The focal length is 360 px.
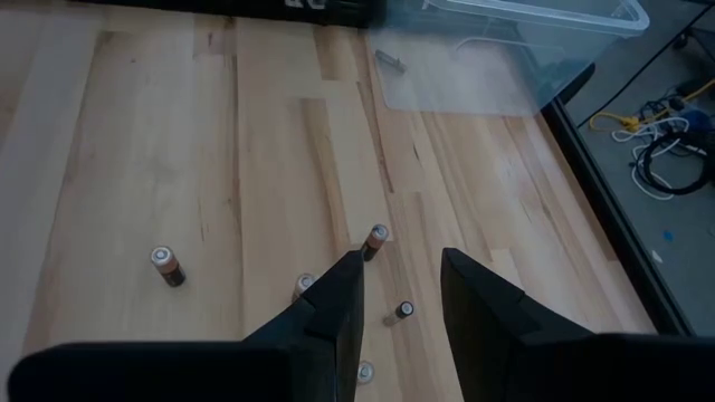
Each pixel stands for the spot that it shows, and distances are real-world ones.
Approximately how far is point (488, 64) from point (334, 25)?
0.212m

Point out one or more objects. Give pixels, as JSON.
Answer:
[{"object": "flat clear sheet", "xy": [447, 83]}]

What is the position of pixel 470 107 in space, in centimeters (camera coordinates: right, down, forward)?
(13.4, -11.6, 44.0)

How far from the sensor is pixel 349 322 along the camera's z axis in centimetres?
7.3

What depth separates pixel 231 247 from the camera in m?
0.299

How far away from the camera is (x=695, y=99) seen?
2.169 m

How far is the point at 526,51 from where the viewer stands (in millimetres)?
368

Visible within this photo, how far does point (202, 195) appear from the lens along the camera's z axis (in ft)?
1.033

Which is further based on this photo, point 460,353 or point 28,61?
point 28,61

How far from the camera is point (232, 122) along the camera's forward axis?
1.183ft

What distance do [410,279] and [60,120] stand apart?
0.341 metres

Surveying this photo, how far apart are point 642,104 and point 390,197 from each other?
2.442m

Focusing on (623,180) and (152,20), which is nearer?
(152,20)

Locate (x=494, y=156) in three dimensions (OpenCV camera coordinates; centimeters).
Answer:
(15.6, -5.4, 42.2)

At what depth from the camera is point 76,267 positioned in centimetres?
26.4

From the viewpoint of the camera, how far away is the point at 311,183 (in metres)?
0.347

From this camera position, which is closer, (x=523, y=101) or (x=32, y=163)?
(x=32, y=163)

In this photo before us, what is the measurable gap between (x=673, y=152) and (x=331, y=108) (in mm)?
2266
